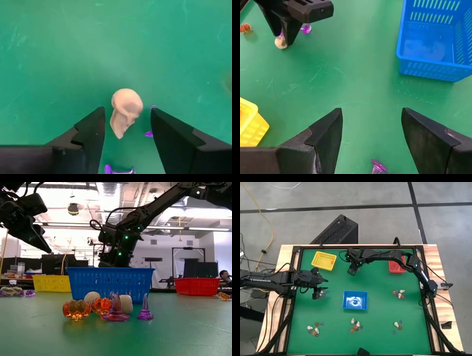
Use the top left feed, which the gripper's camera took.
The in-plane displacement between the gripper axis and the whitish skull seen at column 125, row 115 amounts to 2 mm to the left and 3 mm down.
